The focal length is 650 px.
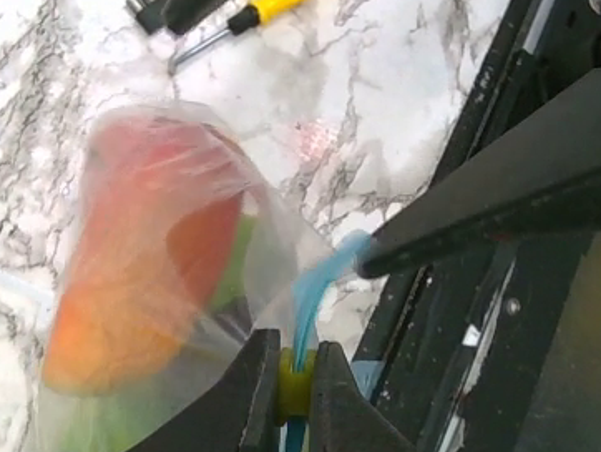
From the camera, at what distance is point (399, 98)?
0.480m

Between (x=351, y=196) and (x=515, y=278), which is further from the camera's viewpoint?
(x=515, y=278)

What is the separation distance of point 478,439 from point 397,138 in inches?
9.08

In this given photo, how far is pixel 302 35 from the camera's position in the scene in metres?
0.458

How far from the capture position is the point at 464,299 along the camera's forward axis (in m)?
0.481

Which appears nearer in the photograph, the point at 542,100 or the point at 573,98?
the point at 573,98

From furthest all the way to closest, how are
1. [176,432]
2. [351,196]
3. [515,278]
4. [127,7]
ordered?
[515,278]
[351,196]
[127,7]
[176,432]

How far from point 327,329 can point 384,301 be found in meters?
0.048

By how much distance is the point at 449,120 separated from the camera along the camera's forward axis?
19.43 inches

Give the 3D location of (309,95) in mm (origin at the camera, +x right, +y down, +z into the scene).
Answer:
(7, -89, 454)

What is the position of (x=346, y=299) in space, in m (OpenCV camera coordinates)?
(0.032, 0.051, 0.447)

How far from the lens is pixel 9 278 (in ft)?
1.227

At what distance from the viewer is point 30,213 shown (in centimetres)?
38.2

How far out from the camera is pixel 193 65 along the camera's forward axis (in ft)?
1.402

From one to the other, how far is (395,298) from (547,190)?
0.352 meters

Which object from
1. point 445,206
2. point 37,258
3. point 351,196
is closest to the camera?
point 445,206

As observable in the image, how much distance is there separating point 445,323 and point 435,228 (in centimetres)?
35.6

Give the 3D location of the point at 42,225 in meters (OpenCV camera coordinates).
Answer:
(-0.150, 0.000, 0.384)

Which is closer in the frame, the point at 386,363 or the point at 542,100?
the point at 386,363

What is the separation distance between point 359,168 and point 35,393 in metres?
0.254

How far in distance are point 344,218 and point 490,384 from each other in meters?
0.170

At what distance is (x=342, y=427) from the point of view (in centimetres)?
8.9

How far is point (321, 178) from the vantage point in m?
0.450
